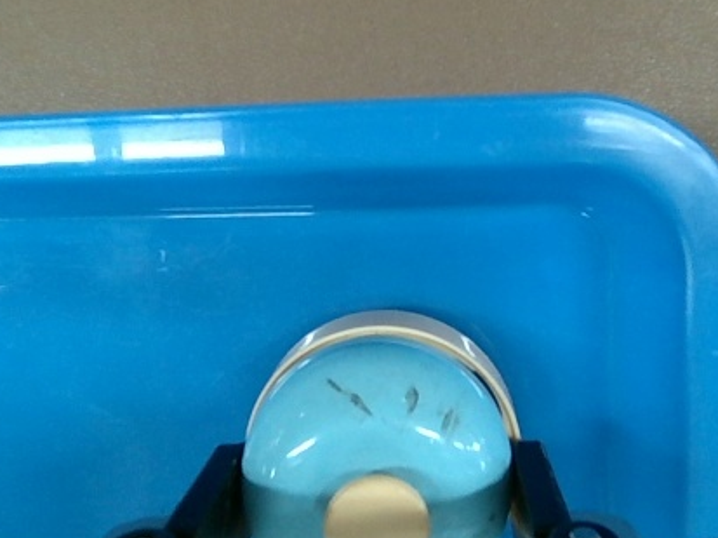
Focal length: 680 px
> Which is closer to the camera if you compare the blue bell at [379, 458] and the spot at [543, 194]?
The blue bell at [379, 458].
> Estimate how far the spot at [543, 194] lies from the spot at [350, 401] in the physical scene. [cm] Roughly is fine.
Approximately 6 cm.
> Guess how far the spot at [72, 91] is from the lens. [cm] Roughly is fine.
Approximately 18 cm.
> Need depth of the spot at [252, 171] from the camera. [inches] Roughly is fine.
Approximately 6 in.
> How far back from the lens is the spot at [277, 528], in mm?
Approximately 135 mm.
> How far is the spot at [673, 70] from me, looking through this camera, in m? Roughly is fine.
Approximately 0.15 m.
